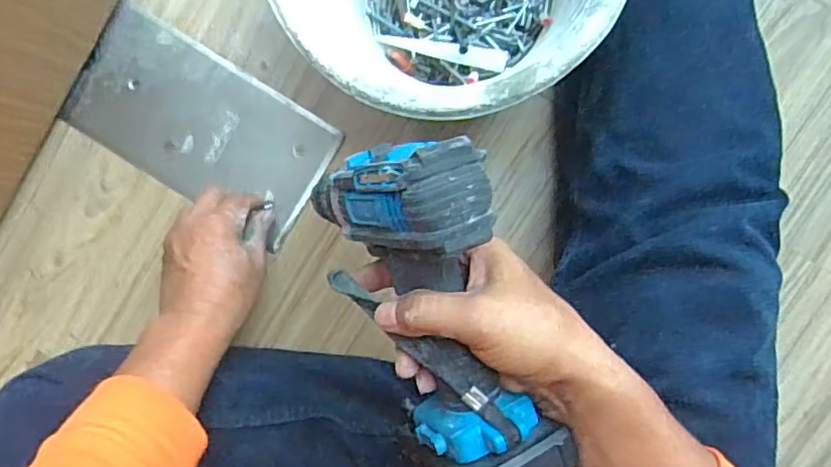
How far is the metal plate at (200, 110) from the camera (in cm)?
57.9
